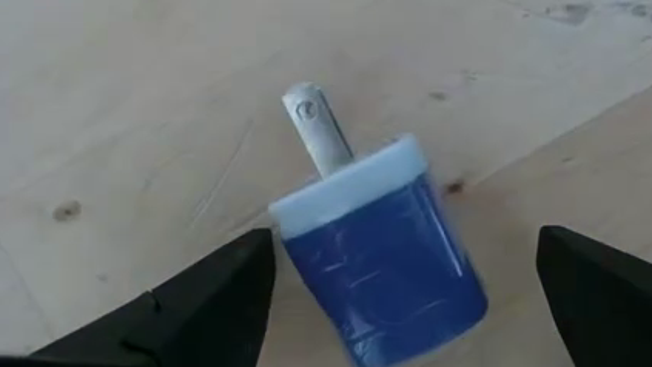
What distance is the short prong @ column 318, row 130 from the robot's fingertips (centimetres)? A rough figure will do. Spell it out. Three centimetres
